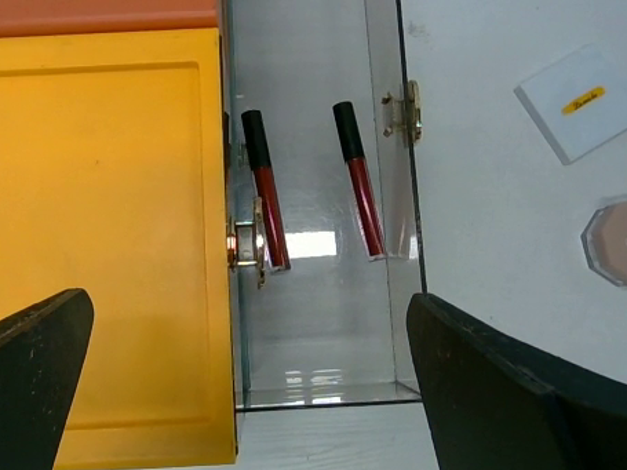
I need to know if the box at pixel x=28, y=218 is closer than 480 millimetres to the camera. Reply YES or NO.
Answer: YES
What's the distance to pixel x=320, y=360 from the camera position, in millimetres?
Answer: About 419 millimetres
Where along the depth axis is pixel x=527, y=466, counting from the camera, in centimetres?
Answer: About 8.5 centimetres
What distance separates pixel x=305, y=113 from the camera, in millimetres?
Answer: About 447 millimetres
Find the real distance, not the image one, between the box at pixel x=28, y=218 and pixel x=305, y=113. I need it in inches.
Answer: About 11.4 inches
